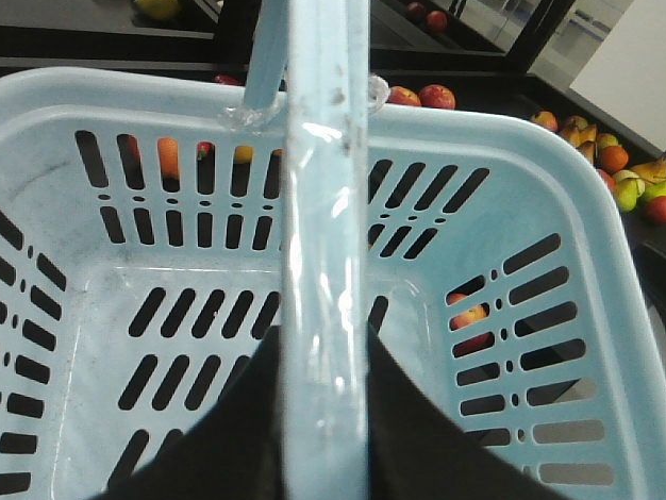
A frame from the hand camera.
The nearer to the camera, of point 421,382 and point 569,331, is point 569,331.
The nearer to the camera, of point 295,218 and point 175,238, is point 295,218.
The nearer to the camera, of point 228,363 and point 460,116, is point 460,116.
The scene depth at point 67,181 is 24.4cm.
